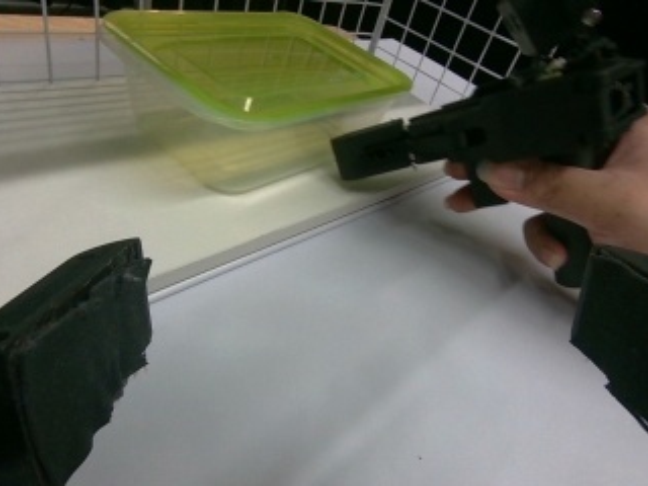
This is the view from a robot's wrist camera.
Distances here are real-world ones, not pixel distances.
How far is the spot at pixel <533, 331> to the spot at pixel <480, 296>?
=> Around 31 mm.
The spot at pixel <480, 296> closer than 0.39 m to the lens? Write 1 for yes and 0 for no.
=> 1
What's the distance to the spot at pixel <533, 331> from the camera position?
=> I'd say 230 mm.
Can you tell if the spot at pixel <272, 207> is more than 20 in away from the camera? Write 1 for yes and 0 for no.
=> 0
